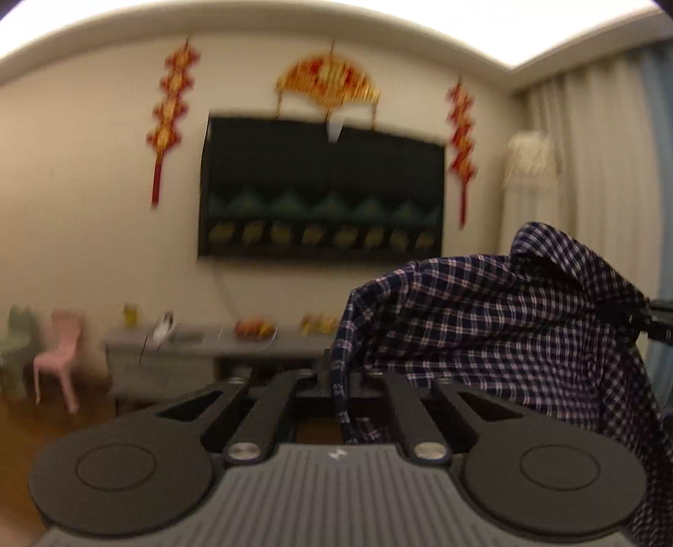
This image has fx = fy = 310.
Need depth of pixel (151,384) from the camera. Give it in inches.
Maybe 51.6 inches.
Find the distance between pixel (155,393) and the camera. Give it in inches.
About 52.0 inches from the camera.
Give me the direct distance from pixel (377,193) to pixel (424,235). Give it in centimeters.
I get 36.4 centimeters.
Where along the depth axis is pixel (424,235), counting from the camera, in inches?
Close to 68.1 inches.
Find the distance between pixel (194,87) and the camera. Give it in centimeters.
142.5 centimeters.
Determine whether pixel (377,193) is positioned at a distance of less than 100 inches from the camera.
yes
